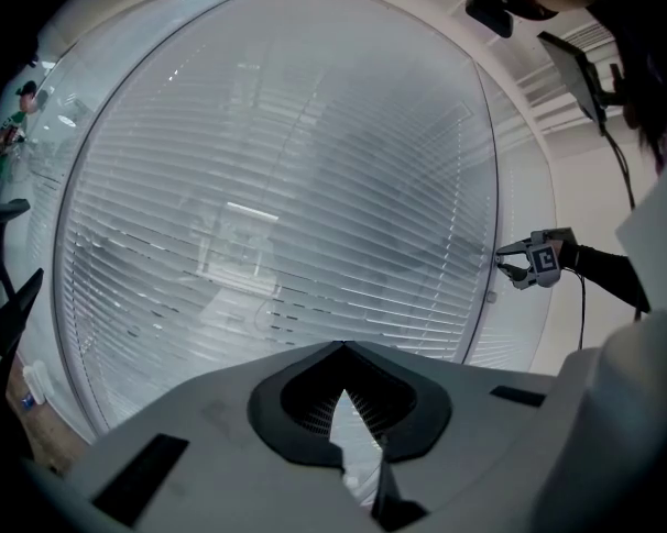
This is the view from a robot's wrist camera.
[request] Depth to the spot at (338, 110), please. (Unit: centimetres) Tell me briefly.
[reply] Looks like 23.2 cm.
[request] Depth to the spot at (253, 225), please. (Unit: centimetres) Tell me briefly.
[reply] Looks like 21.7 cm.
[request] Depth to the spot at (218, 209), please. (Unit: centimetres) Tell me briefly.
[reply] Looks like 20.2 cm.
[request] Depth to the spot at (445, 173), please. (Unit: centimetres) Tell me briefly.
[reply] Looks like 30.7 cm.
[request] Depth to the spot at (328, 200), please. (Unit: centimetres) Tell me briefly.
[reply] Looks like 24.2 cm.
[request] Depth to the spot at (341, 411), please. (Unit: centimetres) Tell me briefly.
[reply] Looks like 27.1 cm.
